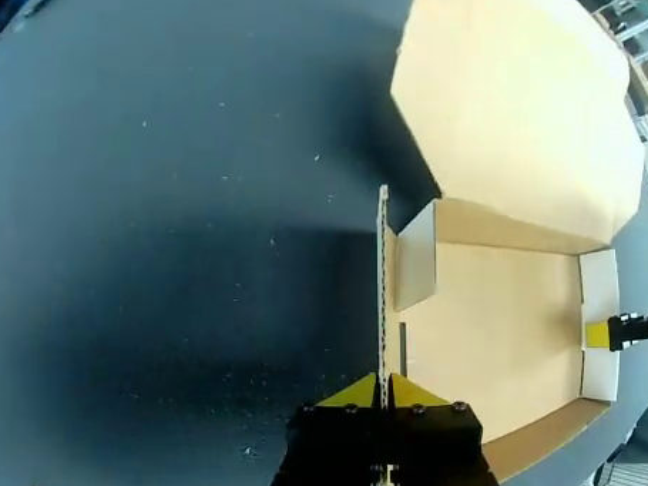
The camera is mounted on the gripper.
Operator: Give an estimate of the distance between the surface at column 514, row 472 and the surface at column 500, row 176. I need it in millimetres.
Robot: Between the surface at column 514, row 472 and the surface at column 500, row 176, the distance is 170 mm.
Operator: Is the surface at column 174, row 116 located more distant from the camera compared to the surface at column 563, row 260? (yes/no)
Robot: no
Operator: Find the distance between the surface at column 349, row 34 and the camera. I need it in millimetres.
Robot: From the lens, the surface at column 349, row 34 is about 187 mm away.
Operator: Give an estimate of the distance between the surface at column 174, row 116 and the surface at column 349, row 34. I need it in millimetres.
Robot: Measured in 3D, the distance from the surface at column 174, row 116 to the surface at column 349, row 34 is 137 mm.
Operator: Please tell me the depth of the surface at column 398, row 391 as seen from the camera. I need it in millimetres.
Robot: The surface at column 398, row 391 has a depth from the camera of 88 mm.
